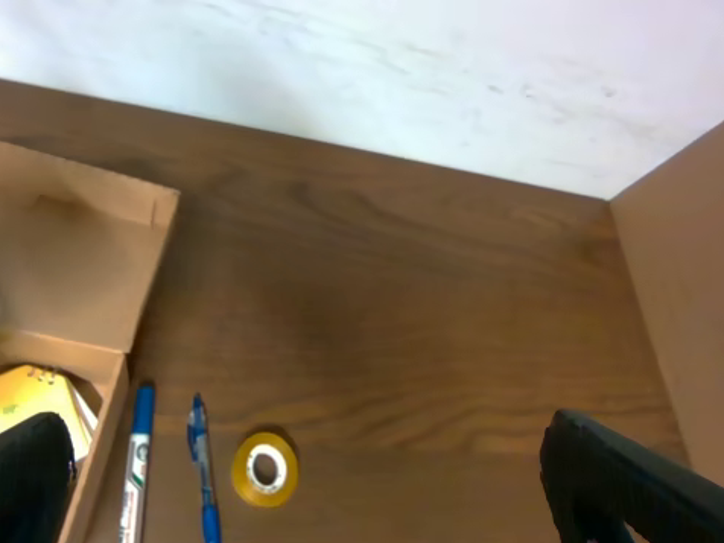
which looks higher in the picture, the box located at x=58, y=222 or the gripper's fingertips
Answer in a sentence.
In the picture, the box located at x=58, y=222 appears higher than the gripper's fingertips.

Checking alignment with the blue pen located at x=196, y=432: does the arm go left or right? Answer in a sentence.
Aligning the TCP with the blue pen located at x=196, y=432 requires a shift to the left.

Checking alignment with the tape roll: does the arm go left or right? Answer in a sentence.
Aligning the TCP with the tape roll requires a shift to the left.

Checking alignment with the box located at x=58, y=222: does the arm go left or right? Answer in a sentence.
Aligning the TCP with the box located at x=58, y=222 requires a shift to the left.

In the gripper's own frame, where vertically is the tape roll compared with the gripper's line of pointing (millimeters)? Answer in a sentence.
In the tool frame, the tape roll's up/down displacement from the approach line is 259 mm down.

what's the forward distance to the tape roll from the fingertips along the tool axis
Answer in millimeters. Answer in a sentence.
The gripper's remaining advance to be level with the tape roll is 215 mm.

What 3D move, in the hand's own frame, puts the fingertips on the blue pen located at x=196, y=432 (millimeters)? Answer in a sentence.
Using the gripper's own axes, the move from the fingertips to the blue pen located at x=196, y=432 is 91 mm left, 224 mm down and 248 mm forward.

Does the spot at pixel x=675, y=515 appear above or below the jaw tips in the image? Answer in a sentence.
The spot at pixel x=675, y=515 appears below the jaw tips in the image.

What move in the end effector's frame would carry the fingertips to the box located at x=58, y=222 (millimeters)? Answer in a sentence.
In the end effector's own frame, reaching the box located at x=58, y=222 takes a move of 199 mm left, 57 mm down and 303 mm forward.

